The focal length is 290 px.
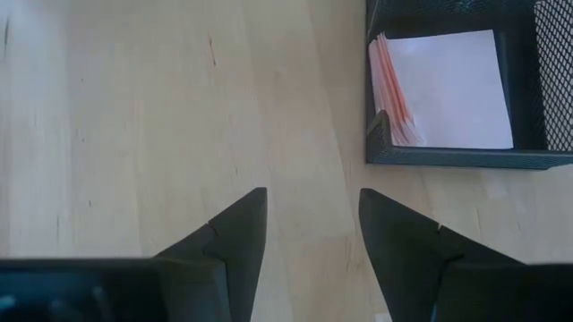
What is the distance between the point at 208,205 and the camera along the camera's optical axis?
196 millimetres

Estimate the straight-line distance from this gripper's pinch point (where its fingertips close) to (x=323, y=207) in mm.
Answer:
81

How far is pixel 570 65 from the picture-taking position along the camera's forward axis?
0.16 metres

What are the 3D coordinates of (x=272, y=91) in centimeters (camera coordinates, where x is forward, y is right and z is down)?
(20.5, -0.9, -4.9)

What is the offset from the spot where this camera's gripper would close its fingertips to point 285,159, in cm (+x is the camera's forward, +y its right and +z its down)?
(8.7, -1.1, -2.0)

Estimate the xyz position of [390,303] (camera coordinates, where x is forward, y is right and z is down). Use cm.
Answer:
(8.1, 3.0, 4.0)

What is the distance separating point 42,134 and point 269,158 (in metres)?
0.17

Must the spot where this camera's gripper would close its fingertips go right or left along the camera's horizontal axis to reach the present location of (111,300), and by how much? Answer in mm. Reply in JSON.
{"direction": "left", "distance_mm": 32}

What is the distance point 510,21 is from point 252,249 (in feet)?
0.72

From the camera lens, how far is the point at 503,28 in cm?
18.8

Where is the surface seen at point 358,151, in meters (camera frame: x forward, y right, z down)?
(0.193, 0.049, -0.006)

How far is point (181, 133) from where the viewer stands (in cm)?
20.8

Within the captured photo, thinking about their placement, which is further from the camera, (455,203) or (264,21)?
(264,21)

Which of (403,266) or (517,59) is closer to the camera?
(403,266)

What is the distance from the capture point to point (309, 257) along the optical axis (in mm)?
182

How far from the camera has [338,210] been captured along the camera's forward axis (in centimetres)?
18.6

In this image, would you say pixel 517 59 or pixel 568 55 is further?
pixel 517 59

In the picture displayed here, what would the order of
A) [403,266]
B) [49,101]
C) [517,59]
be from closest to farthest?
1. [403,266]
2. [517,59]
3. [49,101]

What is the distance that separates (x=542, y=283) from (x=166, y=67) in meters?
0.24

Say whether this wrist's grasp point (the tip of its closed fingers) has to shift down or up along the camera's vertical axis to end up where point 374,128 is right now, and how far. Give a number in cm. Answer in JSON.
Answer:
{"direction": "up", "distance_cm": 3.8}

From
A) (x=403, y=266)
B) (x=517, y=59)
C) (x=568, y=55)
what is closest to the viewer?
(x=403, y=266)

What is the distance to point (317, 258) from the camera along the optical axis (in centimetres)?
18.2

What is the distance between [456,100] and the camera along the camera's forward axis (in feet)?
0.61

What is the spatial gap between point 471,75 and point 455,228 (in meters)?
0.10

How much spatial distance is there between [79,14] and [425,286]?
29.6cm

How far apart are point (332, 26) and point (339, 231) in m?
0.14

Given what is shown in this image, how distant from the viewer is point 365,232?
0.10m
